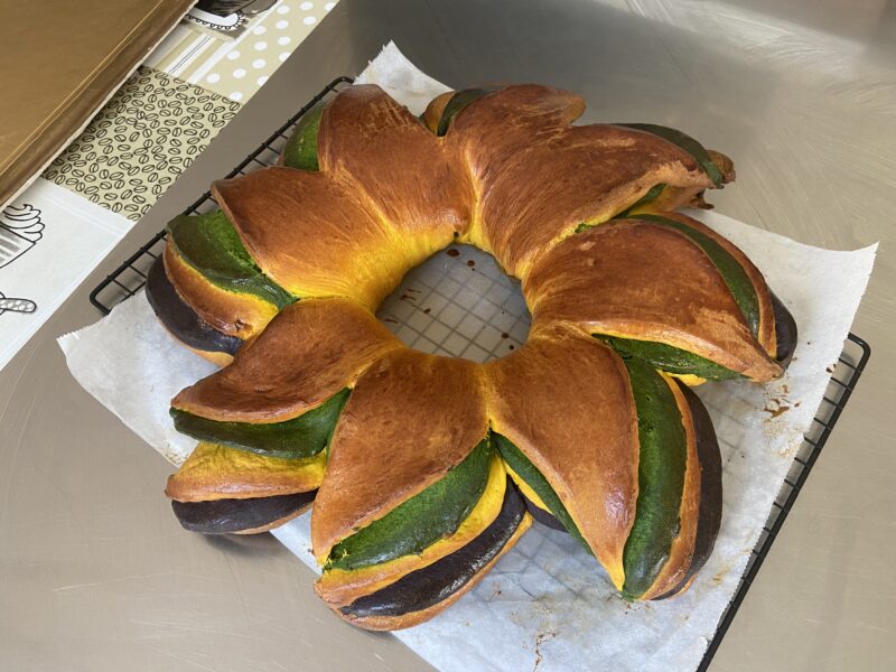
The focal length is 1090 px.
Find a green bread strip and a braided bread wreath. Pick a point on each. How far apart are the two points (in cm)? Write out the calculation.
Green bread strip: pixel (654, 478), depth ≈ 55.8 cm
Braided bread wreath: pixel (442, 417), depth ≈ 57.5 cm
Difference across the image ≈ 11.3 cm
Depth difference = 57.5 - 55.8 = 1.7 cm
Straight-line distance = √(difference across the image² + depth difference²) = √(11.3² + 1.7²) = 11.4 cm
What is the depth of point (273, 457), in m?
0.59
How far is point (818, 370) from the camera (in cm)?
65.7
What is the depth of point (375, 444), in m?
0.57
